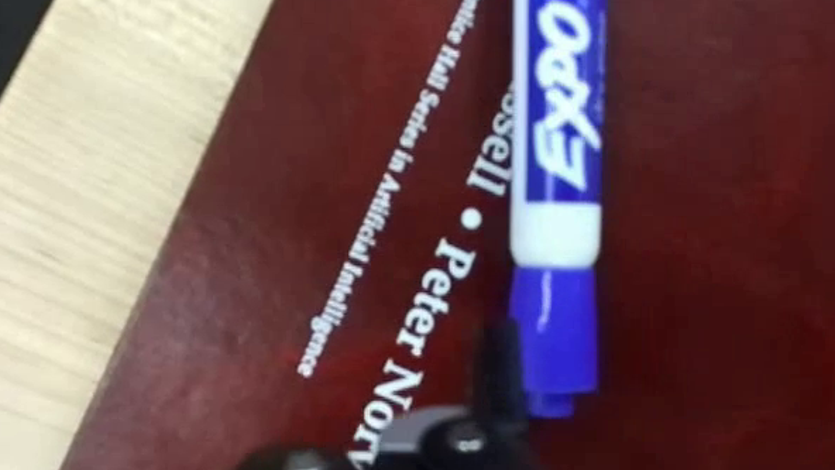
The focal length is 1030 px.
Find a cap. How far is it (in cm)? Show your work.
Location: (553, 291)
Edge pixels: (551, 269), (556, 417)
Apparent size = √((556 - 551)² + (417 - 269)²) = 148 px
Actual size ≈ 3.0 cm
Distance = focal length × actual size / apparent size = 1030 × 3.0 / 148 = 20.9 cm
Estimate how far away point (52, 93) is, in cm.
22.3
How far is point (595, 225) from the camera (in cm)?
19.9
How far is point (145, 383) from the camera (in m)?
0.191
